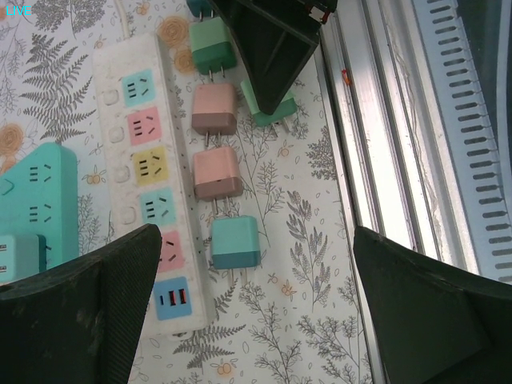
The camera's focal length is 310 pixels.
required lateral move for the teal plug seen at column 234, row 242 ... left
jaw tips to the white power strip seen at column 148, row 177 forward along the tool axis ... 4.8 in
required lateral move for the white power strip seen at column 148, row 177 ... left
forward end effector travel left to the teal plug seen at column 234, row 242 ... 2.6 in
